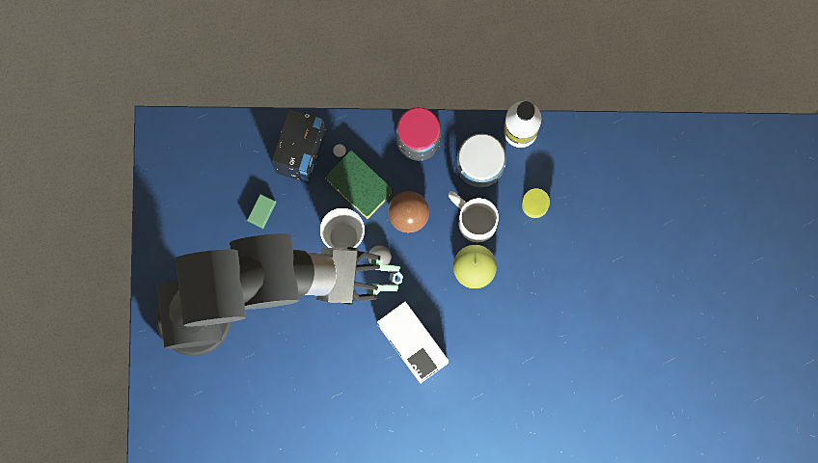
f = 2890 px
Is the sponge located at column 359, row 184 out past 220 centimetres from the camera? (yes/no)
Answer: Yes
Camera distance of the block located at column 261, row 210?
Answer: 500 centimetres
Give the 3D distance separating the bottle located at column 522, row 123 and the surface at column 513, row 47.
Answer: 102 centimetres
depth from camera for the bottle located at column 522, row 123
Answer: 486 centimetres
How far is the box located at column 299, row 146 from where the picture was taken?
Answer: 488 centimetres
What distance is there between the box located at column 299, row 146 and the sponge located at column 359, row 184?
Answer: 17 centimetres
